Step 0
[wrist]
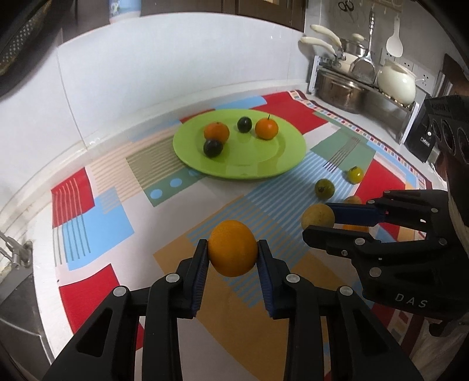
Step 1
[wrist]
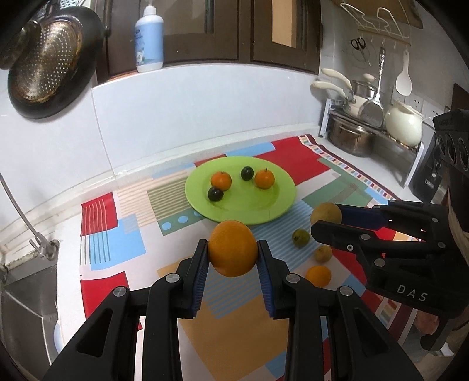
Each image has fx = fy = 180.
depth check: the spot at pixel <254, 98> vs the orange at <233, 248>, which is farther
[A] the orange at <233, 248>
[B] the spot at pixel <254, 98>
B
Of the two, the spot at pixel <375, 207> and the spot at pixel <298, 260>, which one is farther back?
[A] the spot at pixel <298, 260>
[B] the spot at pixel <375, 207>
A
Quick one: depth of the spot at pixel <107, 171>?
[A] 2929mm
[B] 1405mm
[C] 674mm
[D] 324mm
D
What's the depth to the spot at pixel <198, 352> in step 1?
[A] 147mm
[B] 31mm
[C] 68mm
A
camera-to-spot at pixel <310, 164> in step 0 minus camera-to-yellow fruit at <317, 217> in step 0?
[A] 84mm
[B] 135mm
B
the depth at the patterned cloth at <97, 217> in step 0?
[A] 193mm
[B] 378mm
A
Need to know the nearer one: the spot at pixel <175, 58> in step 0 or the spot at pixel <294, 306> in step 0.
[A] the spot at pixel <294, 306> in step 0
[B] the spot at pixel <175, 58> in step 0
A
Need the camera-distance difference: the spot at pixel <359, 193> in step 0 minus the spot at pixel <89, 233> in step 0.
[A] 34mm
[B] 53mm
B
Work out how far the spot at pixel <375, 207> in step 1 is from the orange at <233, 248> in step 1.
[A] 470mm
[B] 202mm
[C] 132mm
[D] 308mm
C
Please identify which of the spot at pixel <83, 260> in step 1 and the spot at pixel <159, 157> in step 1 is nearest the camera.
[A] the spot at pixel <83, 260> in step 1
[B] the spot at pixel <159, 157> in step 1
A
